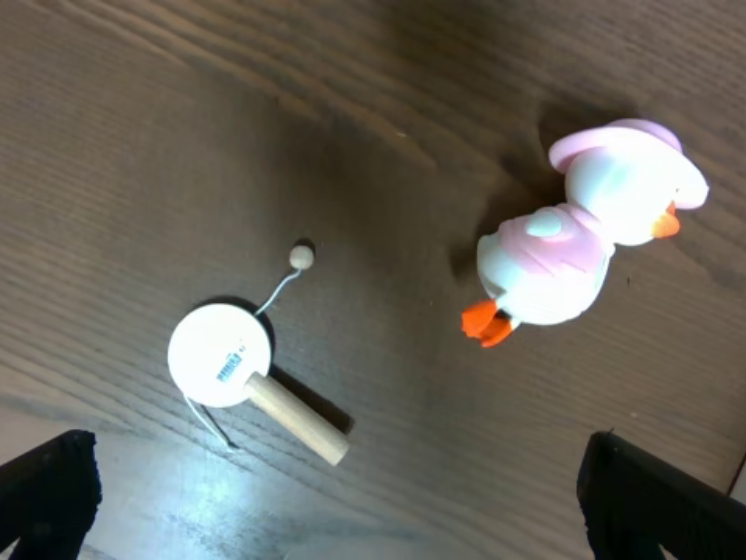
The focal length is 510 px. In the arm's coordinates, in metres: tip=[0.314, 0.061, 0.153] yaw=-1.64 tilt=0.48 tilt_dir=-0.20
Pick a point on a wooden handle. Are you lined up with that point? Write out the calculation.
Wooden handle: at (274, 399)
Spot straight below the gripper: (307, 353)
Error right in the picture ≈ -0.016 m
Error up in the picture ≈ -0.021 m
Picture right, in the arm's axes = (cos(yaw), sin(yaw)) = (cos(-1.64), sin(-1.64)) = (-0.069, -0.998)
Picture up, in the arm's axes = (-sin(yaw), cos(yaw)) = (0.998, -0.069)
Move = error right × picture right + error up × picture up = -0.016 × (-0.069, -0.998) + (-0.021) × (0.998, -0.069) = (-0.020, 0.017) m
Goal = tip + move = (0.314, 0.061) + (-0.020, 0.017) = (0.294, 0.078) m
Distance to move = √((-0.020)² + 0.017²) = 0.026 m
Lined up (within 0.02 m)? 0.026 ≥ 0.02, so no
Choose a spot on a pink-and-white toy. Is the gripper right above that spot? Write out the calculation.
Pink-and-white toy: at (633, 178)
Spot straight below the gripper: (307, 353)
Error right in the picture ≈ 0.137 m
Error up in the picture ≈ 0.082 m
Picture right, in the arm's axes = (cos(yaw), sin(yaw)) = (cos(-1.64), sin(-1.64)) = (-0.069, -0.998)
Picture up, in the arm's axes = (-sin(yaw), cos(yaw)) = (0.998, -0.069)
Move = error right × picture right + error up × picture up = 0.137 × (-0.069, -0.998) + 0.082 × (0.998, -0.069) = (0.072, -0.142) m
Goal = tip + move = (0.314, 0.061) + (0.072, -0.142) = (0.386, -0.081) m
Distance to move = √(0.072² + (-0.142)²) = 0.159 m
Lined up (within 0.02 m)? 0.159 ≥ 0.02, so no
